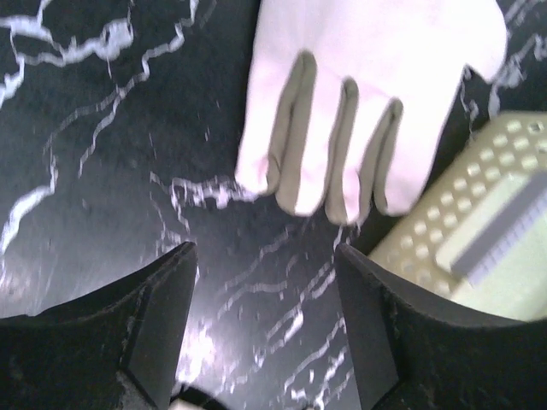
point x=47, y=243 further than 400 millimeters from cam
(a) Yes
(b) No
Answer: (b) No
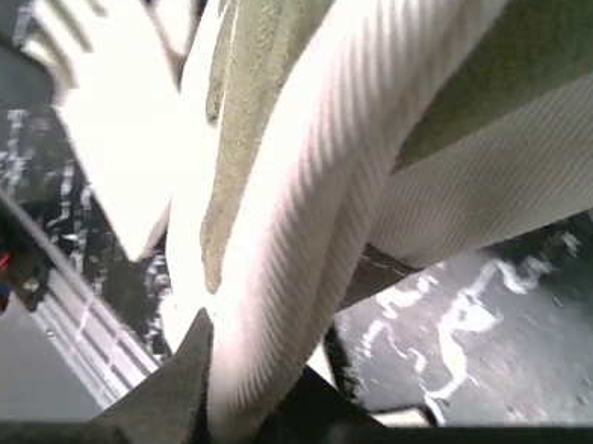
point x=38, y=35 further than 1000 millimeters from cam
(a) Yes
(b) No
Answer: (b) No
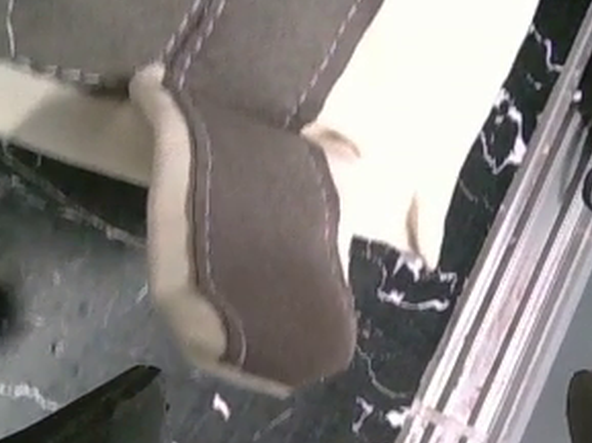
point x=209, y=421 further than 100 millimeters from cam
(a) No
(b) Yes
Answer: (b) Yes
